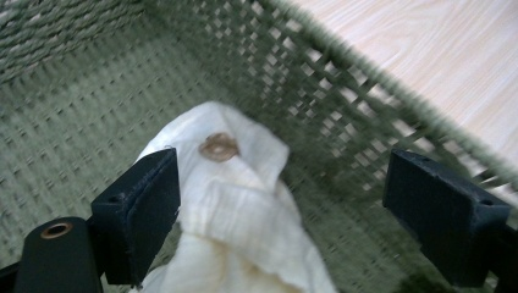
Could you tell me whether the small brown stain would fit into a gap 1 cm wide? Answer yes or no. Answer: no
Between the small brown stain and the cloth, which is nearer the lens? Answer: It looks like the cloth is nearer.
